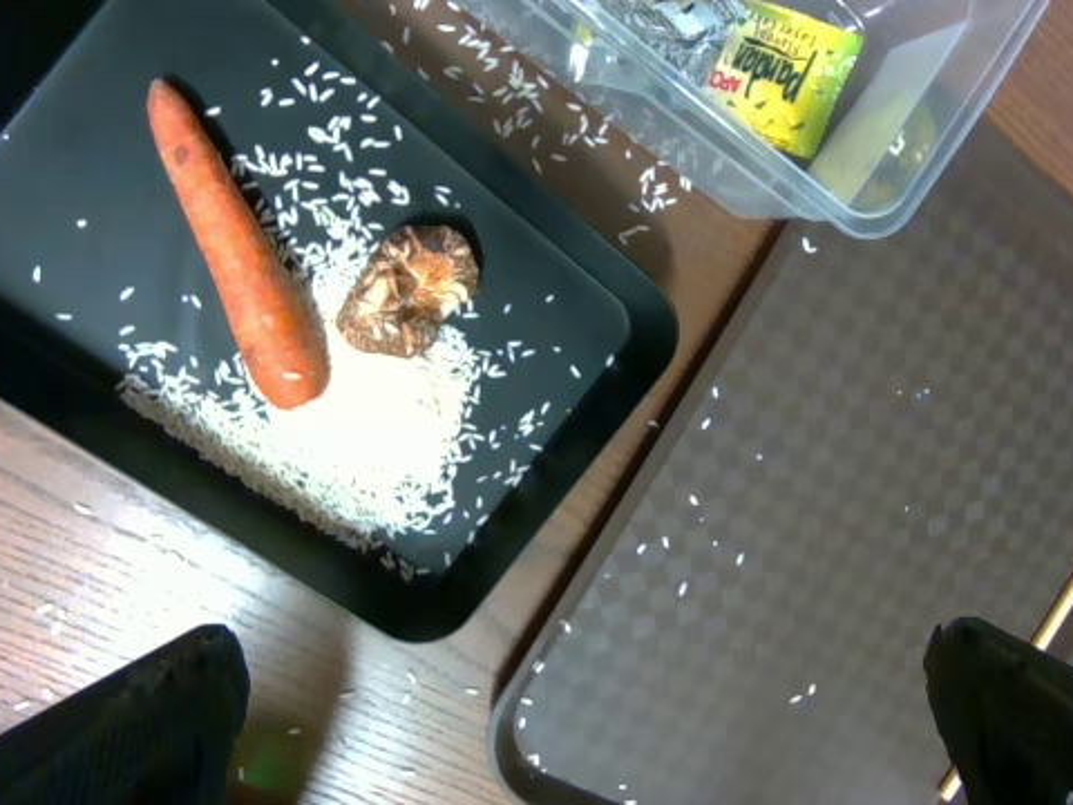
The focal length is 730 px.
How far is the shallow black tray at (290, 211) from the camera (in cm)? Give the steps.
Real size ~ 19.5 cm
Edge pixels: (132, 472), (386, 54)
Size in pixels = sqrt((386 - 132)**2 + (472 - 54)**2) = 489 px
Depth = focal length * real size / size in pixels = 730 * 19.5 / 489 = 29.1 cm
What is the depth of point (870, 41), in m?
0.333
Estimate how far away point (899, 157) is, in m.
0.276
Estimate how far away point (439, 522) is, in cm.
33.9
